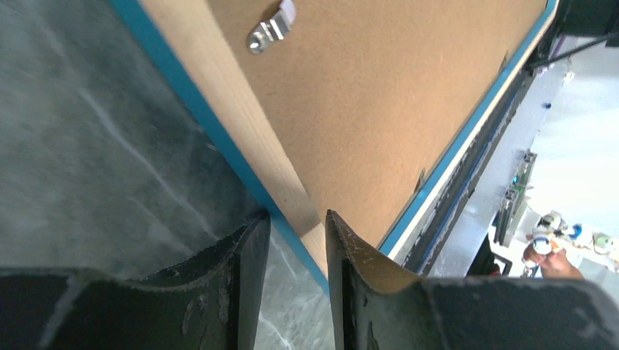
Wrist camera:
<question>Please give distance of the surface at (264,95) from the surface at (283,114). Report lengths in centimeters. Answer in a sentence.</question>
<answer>The vector from the surface at (264,95) to the surface at (283,114) has a length of 1.3 cm.</answer>
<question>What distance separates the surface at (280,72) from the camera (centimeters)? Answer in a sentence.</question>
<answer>Along the camera's viewing axis, the surface at (280,72) is 12.0 cm out.</answer>
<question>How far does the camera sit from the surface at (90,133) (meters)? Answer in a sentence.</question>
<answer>Measured from the camera, the surface at (90,133) is 0.087 m away.</answer>
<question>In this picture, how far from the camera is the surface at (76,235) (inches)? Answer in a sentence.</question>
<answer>Along the camera's viewing axis, the surface at (76,235) is 3.7 in out.</answer>
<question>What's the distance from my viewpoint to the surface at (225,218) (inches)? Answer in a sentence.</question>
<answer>The range from the camera to the surface at (225,218) is 5.3 in.</answer>
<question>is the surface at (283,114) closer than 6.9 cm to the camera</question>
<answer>no</answer>
